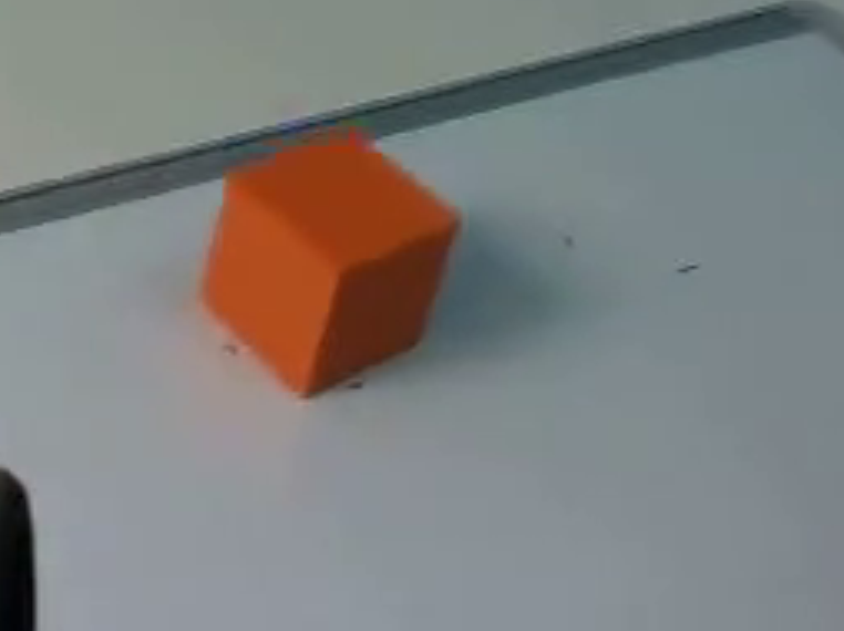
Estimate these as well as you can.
> How wide must the gripper open to fit around the orange solid cube? No need to be exact.
8 cm.
> How much distance separates the camera from the whiteboard? No need to be exact.
60 cm.
> Tell me how far it is between the orange solid cube located at (327,260) and the whiteboard located at (762,473). No need to be exact.
15 cm.
> Tell me the distance from the viewpoint to the orange solid cube. No need to be exact.
56 cm.
